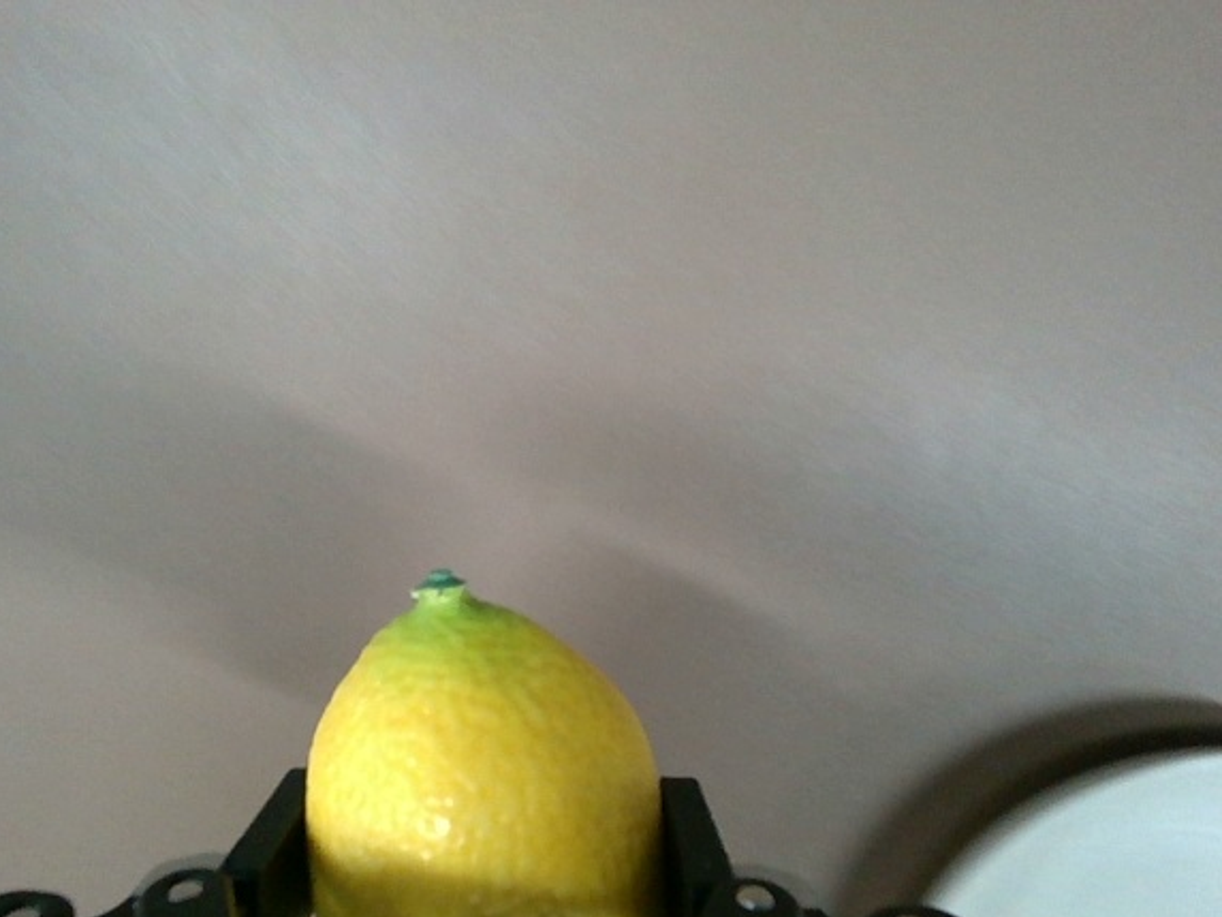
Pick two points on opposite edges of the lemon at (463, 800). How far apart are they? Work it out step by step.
True size ≈ 5.9 cm
Edges: (306, 800), (661, 800)
Apparent size = 661 − 306 = 355 px
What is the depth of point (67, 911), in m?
0.110
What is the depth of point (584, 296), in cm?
23.4
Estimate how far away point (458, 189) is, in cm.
22.7
